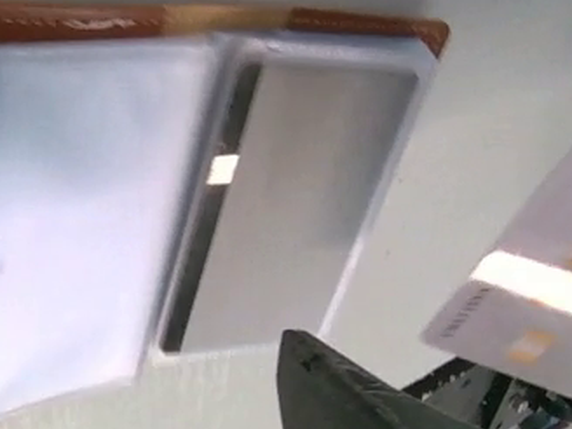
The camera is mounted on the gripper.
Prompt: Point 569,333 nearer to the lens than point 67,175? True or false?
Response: False.

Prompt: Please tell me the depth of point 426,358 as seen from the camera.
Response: 37.2 centimeters.

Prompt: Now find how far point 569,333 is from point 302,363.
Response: 10.3 centimeters.

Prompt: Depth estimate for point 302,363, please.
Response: 13.4 centimeters.

